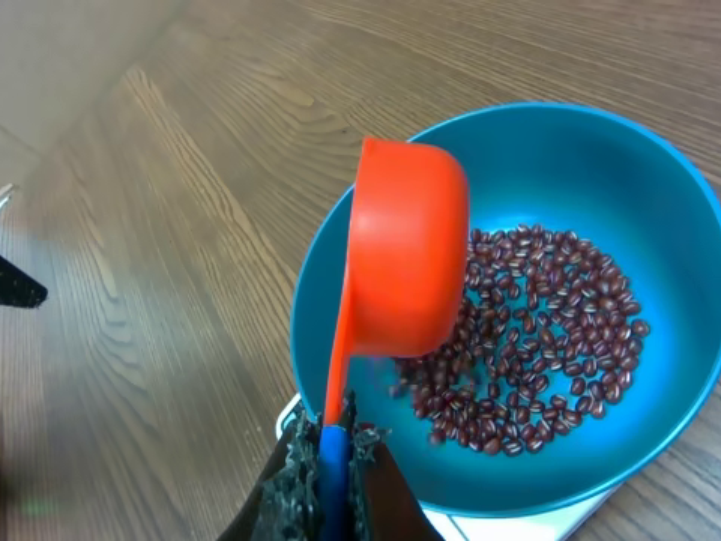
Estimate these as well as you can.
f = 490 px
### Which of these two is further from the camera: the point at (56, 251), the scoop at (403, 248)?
the point at (56, 251)

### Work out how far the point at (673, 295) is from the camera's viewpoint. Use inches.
7.7 in

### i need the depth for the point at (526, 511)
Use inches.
5.7 in

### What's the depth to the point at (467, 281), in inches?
9.9 in

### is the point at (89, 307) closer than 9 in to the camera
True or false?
false

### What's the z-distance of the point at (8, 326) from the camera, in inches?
23.5 in

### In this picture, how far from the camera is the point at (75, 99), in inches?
31.1 in

